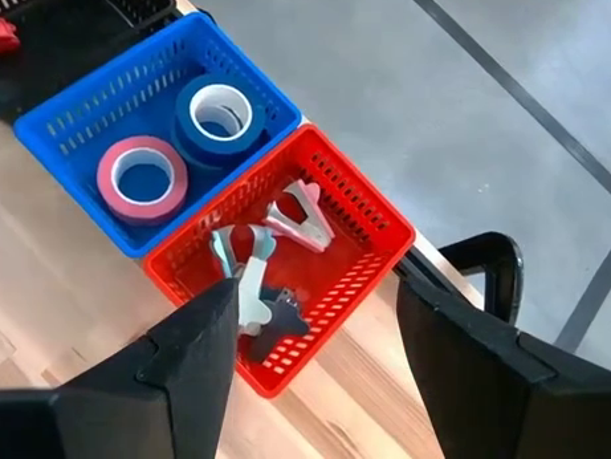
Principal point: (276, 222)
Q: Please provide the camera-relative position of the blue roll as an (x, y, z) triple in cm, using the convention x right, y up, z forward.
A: (-5.8, 8.0, 31.0)
